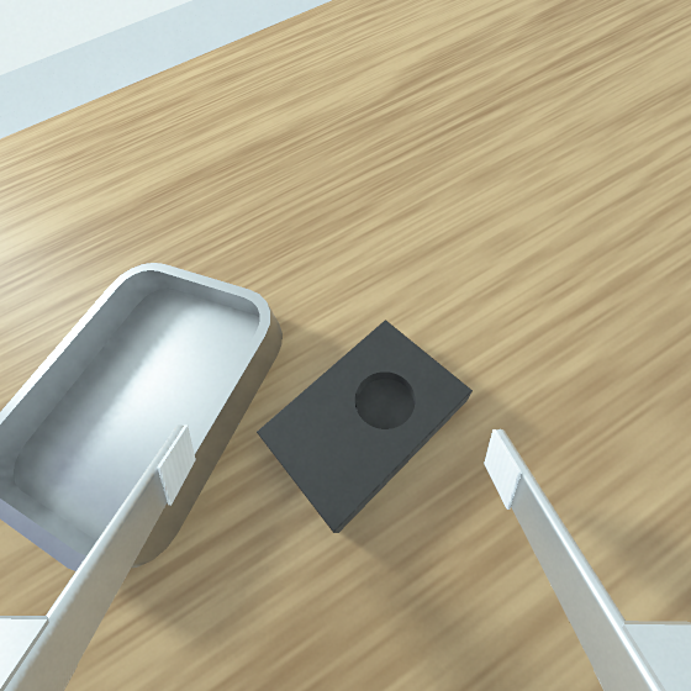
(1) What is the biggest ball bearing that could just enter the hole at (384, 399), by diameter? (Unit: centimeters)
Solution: 2
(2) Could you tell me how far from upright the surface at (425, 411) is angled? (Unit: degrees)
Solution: 90
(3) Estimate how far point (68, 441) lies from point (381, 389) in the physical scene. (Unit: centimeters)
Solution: 14
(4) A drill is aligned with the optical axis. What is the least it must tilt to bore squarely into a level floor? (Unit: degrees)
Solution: 29
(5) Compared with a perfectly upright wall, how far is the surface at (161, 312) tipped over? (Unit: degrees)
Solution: 90
